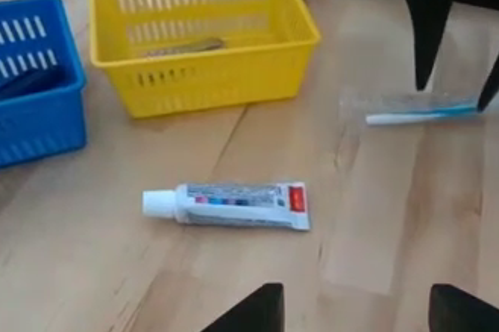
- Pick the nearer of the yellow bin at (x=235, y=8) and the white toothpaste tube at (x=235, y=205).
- That's the white toothpaste tube.
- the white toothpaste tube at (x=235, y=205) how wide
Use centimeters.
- Something like 2.6 centimeters.
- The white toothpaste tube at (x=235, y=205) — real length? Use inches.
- It comes to about 3.9 inches.
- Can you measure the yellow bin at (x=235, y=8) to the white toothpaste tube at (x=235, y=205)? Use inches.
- About 8.2 inches.
